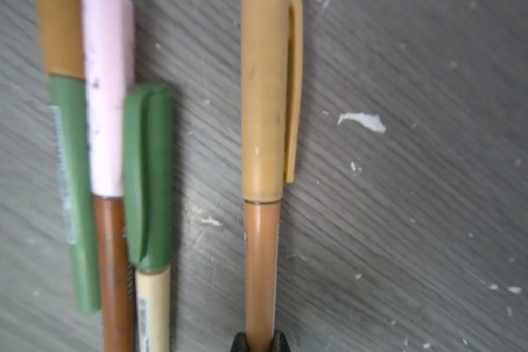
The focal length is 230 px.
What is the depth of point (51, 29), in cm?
6.7
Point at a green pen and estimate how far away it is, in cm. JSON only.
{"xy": [147, 112], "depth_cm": 6.9}
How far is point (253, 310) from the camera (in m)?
0.081
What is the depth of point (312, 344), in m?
0.101
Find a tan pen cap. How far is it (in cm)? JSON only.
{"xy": [58, 11], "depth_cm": 6.5}
